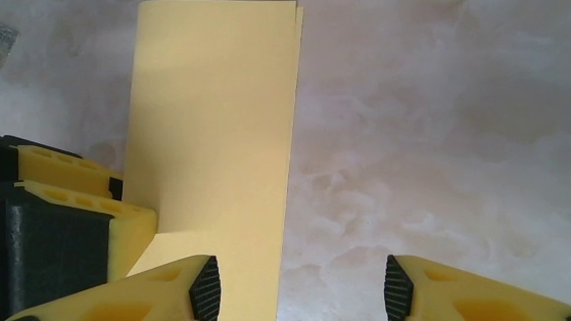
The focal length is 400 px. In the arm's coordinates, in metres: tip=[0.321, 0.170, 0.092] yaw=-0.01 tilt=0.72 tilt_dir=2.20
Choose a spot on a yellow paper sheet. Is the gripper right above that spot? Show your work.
Yellow paper sheet: pixel (215, 75)
Spot straight below the gripper: (393, 228)
Error right in the picture ≈ -0.091 m
Error up in the picture ≈ 0.073 m
Picture right, in the arm's axes = (cos(yaw), sin(yaw)) = (cos(-0.01), sin(-0.01)) = (1.000, -0.010)
Picture up, in the arm's axes = (-sin(yaw), cos(yaw)) = (0.010, 1.000)
Move = error right × picture right + error up × picture up = -0.091 × (1.000, -0.010) + 0.073 × (0.010, 1.000) = (-0.090, 0.074) m
Target = tip + move = (0.321, 0.170) + (-0.090, 0.074) = (0.231, 0.244) m
Distance to move = √((-0.090)² + 0.074²) = 0.117 m
Lined up (within 0.02 m)? 0.117 ≥ 0.02, so no
